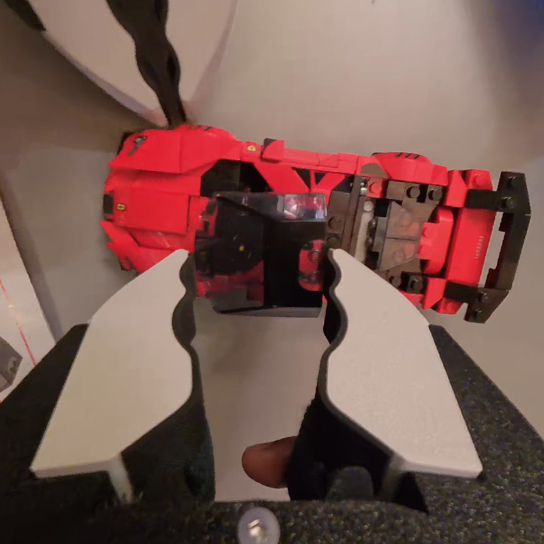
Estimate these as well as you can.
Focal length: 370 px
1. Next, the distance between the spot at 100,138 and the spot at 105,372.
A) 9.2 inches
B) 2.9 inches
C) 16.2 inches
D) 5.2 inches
D)
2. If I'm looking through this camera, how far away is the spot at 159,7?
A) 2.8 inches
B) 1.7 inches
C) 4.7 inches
C)
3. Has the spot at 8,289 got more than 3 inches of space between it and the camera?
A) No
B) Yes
B)
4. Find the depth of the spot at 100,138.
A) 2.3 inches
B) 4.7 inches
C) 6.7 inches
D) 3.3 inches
C)
